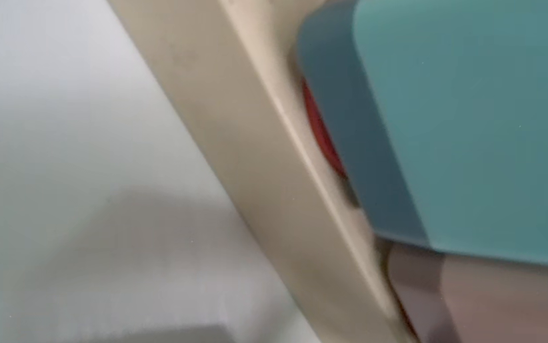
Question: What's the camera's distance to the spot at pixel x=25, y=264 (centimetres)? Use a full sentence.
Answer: The spot at pixel x=25, y=264 lies at roughly 8 cm from the camera.

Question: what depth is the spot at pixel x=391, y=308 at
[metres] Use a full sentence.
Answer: The range from the camera to the spot at pixel x=391, y=308 is 0.09 m.

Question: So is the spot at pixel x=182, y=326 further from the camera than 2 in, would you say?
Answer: yep

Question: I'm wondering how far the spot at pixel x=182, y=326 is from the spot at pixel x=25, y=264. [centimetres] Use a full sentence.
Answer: The real-world distance between the spot at pixel x=25, y=264 and the spot at pixel x=182, y=326 is approximately 3 cm.

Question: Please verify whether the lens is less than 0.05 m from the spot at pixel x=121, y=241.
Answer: nope

